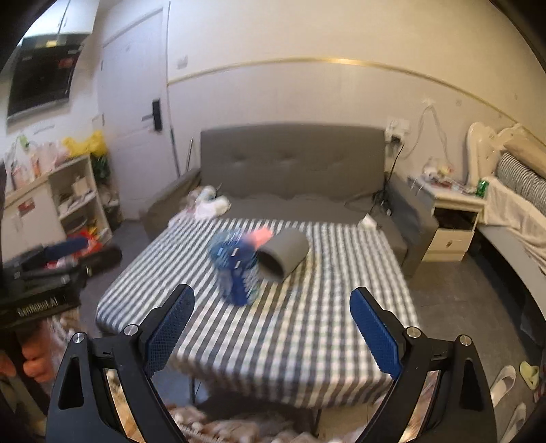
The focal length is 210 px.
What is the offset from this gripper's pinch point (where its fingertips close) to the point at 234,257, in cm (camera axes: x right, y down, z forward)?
(-5.3, 0.2, 14.6)

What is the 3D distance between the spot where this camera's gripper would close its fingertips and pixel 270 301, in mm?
213

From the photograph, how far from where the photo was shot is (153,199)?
3.244 ft

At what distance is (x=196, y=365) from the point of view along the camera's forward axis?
0.228 meters

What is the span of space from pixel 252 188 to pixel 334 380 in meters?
1.166

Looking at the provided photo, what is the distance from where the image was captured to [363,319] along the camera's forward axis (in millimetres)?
90

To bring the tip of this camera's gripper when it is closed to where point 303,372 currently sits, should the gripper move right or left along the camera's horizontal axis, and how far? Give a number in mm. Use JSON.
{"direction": "right", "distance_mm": 36}

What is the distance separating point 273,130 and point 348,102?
1.639 ft

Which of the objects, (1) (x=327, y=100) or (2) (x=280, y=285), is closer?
(2) (x=280, y=285)

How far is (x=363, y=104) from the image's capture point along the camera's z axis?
1029 mm

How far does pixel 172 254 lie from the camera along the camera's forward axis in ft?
1.465

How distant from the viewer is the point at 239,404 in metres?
0.535

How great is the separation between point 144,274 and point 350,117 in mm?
1286

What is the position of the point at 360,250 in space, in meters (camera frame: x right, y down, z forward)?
(0.190, 0.049, 0.431)

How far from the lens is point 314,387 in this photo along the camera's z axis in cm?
20.3

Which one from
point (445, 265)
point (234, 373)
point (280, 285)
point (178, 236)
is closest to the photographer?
point (234, 373)

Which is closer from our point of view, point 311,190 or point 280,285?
point 280,285

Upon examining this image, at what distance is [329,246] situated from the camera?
446 millimetres

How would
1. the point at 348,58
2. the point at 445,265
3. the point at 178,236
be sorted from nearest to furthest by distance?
1. the point at 178,236
2. the point at 348,58
3. the point at 445,265

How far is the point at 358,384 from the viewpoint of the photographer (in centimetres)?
19.5

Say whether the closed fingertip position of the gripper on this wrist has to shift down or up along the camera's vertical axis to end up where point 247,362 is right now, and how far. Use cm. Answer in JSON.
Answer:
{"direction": "down", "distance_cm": 13.6}

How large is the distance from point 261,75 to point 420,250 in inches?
51.02

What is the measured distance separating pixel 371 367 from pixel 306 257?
252mm

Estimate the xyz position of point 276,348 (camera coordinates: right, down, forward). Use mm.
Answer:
(4, 159, 248)

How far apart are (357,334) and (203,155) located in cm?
131.9

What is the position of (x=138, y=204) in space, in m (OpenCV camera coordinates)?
(-1.294, -0.228, 1.717)

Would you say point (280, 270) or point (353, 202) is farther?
point (353, 202)
